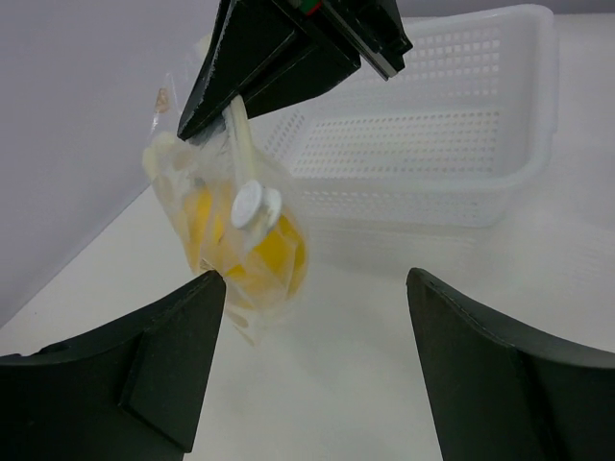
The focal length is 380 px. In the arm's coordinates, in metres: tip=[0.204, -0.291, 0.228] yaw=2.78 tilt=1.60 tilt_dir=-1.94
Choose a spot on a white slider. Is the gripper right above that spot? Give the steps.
White slider: at (255, 206)
Where the gripper would land: (314, 279)
Offset right in the picture ≈ -0.004 m
Offset up in the picture ≈ 0.001 m
Picture right, in the arm's axes = (cos(yaw), sin(yaw)) = (cos(2.78), sin(2.78)) = (-0.935, 0.354)
Picture up, in the arm's axes = (-sin(yaw), cos(yaw)) = (-0.354, -0.935)
Move = offset right · picture right + offset up · picture up = -0.004 · (-0.935, 0.354) + 0.001 · (-0.354, -0.935) = (0.003, -0.002) m
New position = tip + move = (0.204, -0.291) + (0.003, -0.002) = (0.207, -0.293) m
Length of the move = √(0.003² + (-0.002)²) = 0.004 m
Lined up (within 0.02 m)? 0.004 < 0.02, so yes
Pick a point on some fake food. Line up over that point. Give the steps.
Fake food: at (279, 254)
Where the gripper would land: (314, 279)
Offset right in the picture ≈ -0.019 m
Offset up in the picture ≈ 0.023 m
Picture right, in the arm's axes = (cos(yaw), sin(yaw)) = (cos(2.78), sin(2.78)) = (-0.935, 0.354)
Picture up, in the arm's axes = (-sin(yaw), cos(yaw)) = (-0.354, -0.935)
Move = offset right · picture right + offset up · picture up = -0.019 · (-0.935, 0.354) + 0.023 · (-0.354, -0.935) = (0.010, -0.028) m
New position = tip + move = (0.204, -0.291) + (0.010, -0.028) = (0.214, -0.319) m
Length of the move = √(0.010² + (-0.028)²) = 0.030 m
Lined up already (within 0.02 m)? 0.030 ≥ 0.02, so no
